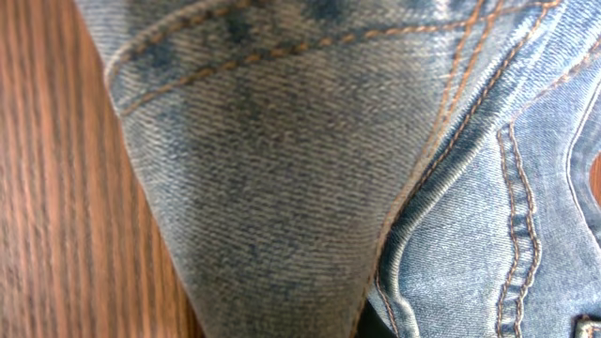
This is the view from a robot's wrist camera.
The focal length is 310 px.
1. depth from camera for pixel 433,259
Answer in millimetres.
I'd say 138 mm.
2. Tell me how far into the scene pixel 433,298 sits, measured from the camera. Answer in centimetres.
Roughly 14 cm.
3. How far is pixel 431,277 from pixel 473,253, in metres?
0.03 m
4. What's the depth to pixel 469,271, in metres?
Pixel 469,271 sits about 0.15 m away.
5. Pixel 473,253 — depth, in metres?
0.15 m from the camera.
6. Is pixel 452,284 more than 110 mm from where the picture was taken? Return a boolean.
true
